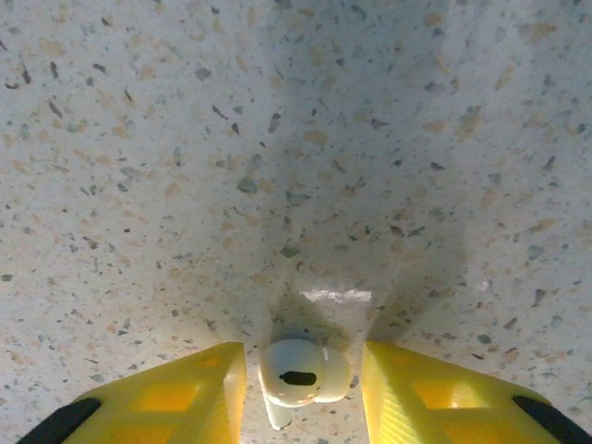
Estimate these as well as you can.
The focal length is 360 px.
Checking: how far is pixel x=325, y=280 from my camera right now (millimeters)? 83 millimeters
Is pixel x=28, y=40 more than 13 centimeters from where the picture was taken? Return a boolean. False
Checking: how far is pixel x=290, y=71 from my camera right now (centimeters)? 6.4 centimeters
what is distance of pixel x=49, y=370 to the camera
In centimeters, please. 11.1 centimeters
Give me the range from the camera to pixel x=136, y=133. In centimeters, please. 7.3 centimeters
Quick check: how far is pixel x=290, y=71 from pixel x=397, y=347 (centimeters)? 6.5 centimeters
